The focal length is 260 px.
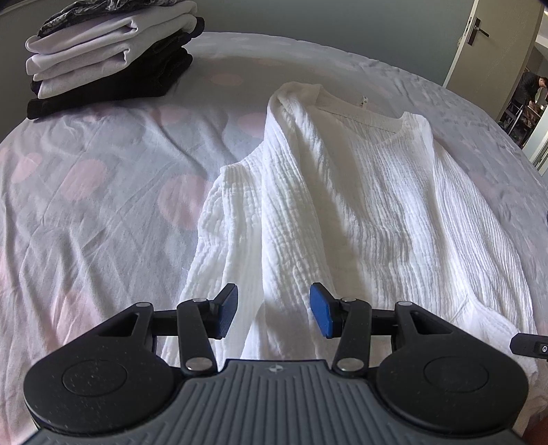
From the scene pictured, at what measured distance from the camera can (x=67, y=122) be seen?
0.329 m

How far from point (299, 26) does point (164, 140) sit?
168.9 centimetres

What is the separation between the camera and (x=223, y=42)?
70.5 centimetres

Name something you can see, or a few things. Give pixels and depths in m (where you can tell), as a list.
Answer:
- white crinkled shirt (361, 191): 0.298 m
- open door (495, 42)

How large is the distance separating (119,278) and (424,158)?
473mm

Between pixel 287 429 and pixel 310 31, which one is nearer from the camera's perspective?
pixel 287 429

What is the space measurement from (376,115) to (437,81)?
175.0cm

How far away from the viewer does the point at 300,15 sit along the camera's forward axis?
4.389 feet

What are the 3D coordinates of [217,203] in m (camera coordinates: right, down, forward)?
(-0.055, -0.019, 0.245)

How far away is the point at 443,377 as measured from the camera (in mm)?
46

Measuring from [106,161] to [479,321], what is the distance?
473mm

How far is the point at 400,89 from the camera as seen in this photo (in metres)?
0.672

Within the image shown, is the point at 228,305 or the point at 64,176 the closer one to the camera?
the point at 228,305

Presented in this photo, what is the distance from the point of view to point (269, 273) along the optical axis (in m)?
0.180

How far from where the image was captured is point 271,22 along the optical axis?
1.391 meters

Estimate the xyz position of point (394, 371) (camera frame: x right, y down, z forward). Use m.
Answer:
(0.031, 0.038, 0.053)

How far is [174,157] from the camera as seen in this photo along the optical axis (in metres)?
0.297

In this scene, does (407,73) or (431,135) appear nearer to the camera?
(431,135)
